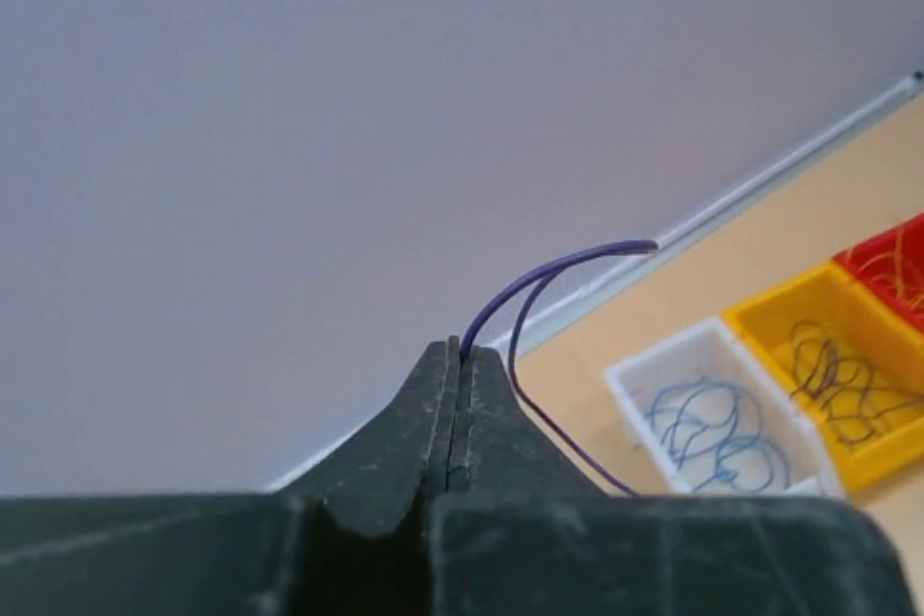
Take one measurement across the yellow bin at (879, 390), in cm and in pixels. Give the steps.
True span ≈ 18.1 cm
Opposite edges: (793, 279), (920, 456)
Span in the image = √((920 - 793)² + (456 - 279)²) = 218 px
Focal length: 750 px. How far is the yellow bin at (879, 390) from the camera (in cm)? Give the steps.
Depth = focal length · true span / span in the image = 750 · 18.1 / 218 = 62.3 cm
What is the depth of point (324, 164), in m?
0.61
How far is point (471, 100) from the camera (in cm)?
65.0
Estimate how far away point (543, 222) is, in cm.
77.7
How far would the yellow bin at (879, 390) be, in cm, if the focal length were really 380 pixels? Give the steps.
Depth = focal length · true span / span in the image = 380 · 18.1 / 218 = 31.6 cm
